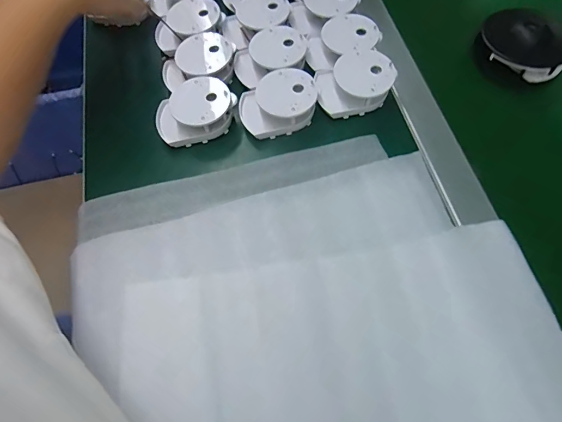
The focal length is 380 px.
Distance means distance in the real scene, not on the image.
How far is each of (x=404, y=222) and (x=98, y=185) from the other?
310 millimetres

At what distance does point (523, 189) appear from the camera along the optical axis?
650 millimetres

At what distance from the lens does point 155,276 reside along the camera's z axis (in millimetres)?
336

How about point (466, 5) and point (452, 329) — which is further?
point (466, 5)

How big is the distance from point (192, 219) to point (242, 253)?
6.0 centimetres

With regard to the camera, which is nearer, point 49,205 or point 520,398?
point 520,398

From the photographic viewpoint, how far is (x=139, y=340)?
0.314m

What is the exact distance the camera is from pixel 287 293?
1.060 feet

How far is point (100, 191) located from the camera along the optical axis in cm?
39.0

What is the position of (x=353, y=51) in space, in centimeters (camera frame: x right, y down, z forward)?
(7.9, -17.4, 41.3)

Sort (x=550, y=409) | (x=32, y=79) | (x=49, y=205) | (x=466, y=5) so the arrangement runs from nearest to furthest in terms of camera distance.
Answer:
1. (x=550, y=409)
2. (x=32, y=79)
3. (x=466, y=5)
4. (x=49, y=205)

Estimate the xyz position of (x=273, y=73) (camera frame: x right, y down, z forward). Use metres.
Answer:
(-0.008, -0.148, 0.405)

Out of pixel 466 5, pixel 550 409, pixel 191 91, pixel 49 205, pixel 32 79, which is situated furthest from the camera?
pixel 49 205

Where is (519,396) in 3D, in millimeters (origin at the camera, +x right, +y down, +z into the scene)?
(173, 135, 275)

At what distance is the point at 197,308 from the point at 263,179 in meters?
0.140

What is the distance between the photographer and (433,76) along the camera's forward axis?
723 mm

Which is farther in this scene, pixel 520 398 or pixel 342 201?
pixel 342 201

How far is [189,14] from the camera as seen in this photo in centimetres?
45.5

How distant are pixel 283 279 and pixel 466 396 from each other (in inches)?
6.43

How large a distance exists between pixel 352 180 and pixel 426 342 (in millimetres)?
156

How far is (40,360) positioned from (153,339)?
0.298 ft

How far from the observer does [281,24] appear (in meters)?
0.441

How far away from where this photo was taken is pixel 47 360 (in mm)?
241
